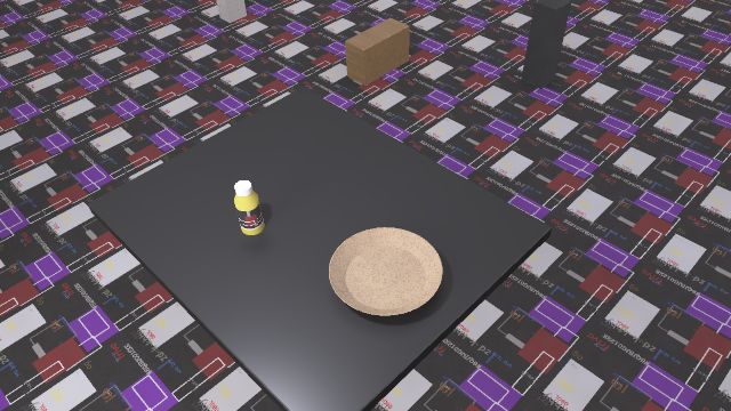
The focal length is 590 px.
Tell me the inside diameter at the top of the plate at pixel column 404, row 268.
7.7 in
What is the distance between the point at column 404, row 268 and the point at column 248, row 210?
12.0 in
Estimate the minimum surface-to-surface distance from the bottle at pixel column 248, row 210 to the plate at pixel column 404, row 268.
6.6 in
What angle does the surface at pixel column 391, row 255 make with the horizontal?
0°
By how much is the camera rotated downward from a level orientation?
44°
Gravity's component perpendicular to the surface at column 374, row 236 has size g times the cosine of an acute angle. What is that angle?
40°
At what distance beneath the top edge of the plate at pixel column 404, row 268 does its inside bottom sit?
0.9 in
